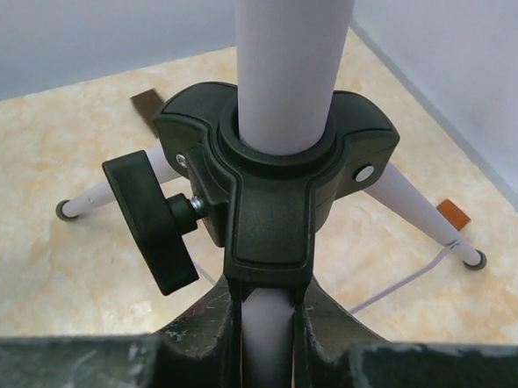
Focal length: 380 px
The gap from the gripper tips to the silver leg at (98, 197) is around 237 millimetres.
